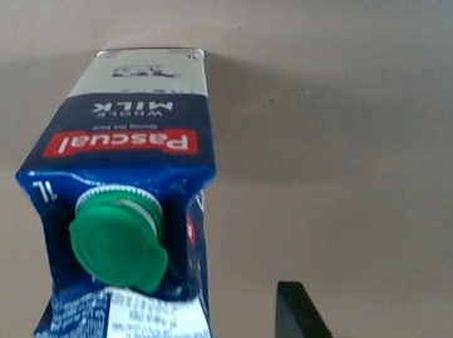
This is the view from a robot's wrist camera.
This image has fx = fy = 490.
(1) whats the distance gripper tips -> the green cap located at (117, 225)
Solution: I estimate 31mm.
